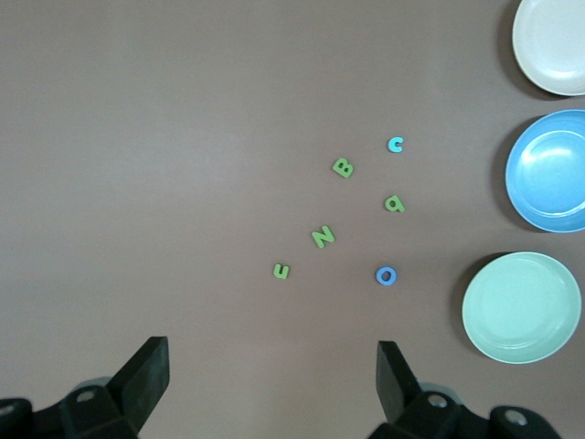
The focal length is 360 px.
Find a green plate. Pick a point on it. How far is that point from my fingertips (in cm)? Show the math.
Where the fingertips would meet: at (273, 357), depth ~ 16.4 cm
Green plate: at (523, 299), depth ~ 61.0 cm
Ahead = object depth - fingertip depth = 61.0 - 16.4 = 44.6 cm
Right of the fingertips ~ 40.6 cm
Down from the fingertips ~ 7.0 cm
Straight-line distance = sqrt(ahead**2 + right**2 + down**2) = sqrt(44.6**2 + 40.6**2 + 7.0**2) = 60.7 cm
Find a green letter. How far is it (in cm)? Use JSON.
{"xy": [320, 237], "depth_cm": 61.4}
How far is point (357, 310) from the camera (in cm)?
63.1
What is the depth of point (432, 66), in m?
0.577
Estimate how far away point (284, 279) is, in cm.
62.8
